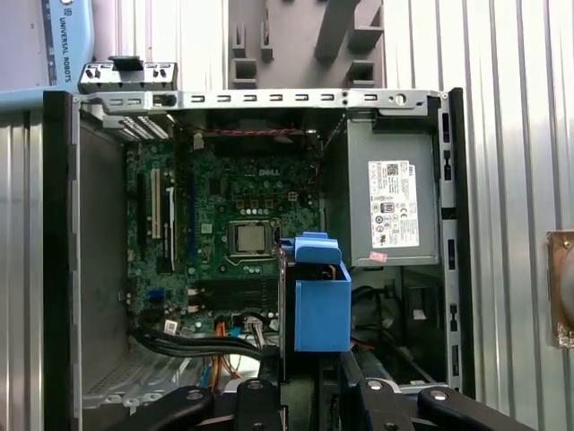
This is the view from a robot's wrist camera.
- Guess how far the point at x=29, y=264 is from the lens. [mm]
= 452
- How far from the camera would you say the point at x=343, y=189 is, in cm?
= 34
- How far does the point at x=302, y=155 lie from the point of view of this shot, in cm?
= 46
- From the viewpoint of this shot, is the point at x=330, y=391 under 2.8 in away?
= no
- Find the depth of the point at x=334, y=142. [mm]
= 386
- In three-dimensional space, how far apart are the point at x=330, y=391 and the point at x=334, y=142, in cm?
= 30
